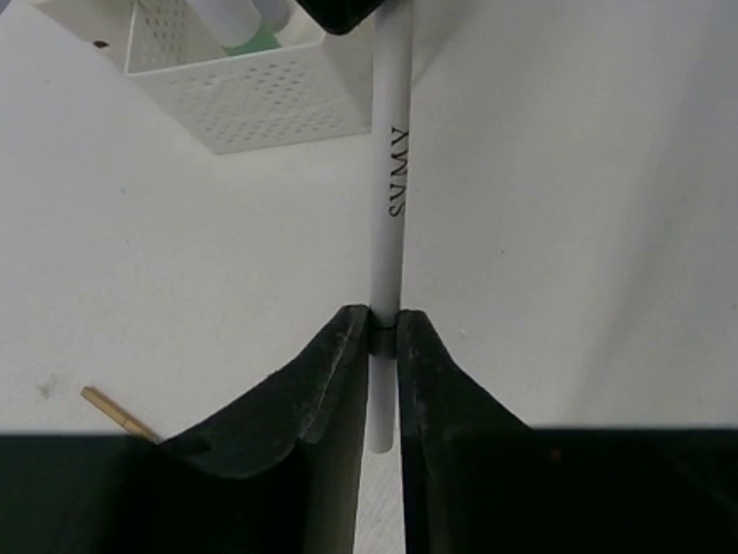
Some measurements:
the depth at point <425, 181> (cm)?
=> 41.7 centimeters
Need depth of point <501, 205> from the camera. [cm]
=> 39.9 centimeters
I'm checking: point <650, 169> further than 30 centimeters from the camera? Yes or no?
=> yes
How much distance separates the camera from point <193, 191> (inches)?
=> 18.2 inches
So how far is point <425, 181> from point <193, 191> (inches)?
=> 6.4 inches
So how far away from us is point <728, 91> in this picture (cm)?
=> 38.0 centimeters
